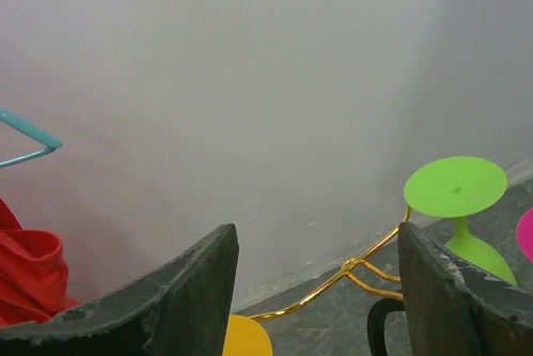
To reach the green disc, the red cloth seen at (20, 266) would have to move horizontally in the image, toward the right.
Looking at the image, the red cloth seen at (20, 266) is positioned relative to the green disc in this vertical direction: down.
